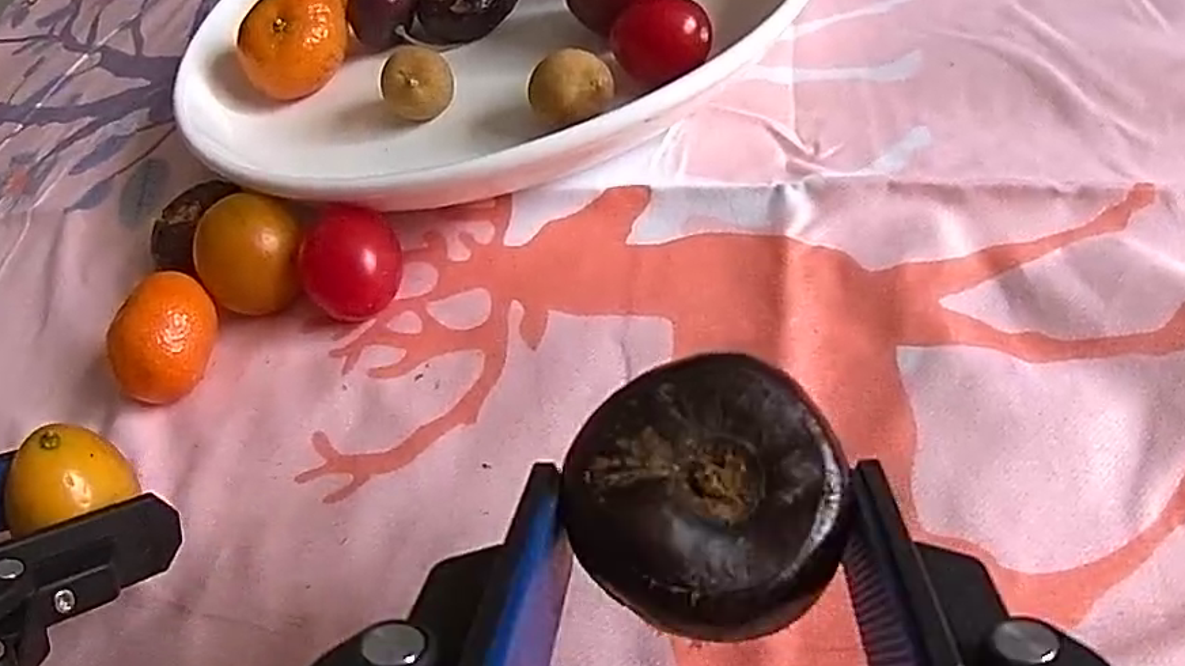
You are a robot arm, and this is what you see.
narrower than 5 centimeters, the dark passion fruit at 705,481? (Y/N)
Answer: Y
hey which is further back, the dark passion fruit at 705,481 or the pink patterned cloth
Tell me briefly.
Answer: Probably the pink patterned cloth.
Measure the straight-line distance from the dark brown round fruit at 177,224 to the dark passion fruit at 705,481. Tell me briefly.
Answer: Roughly 21.8 centimeters in a straight line.
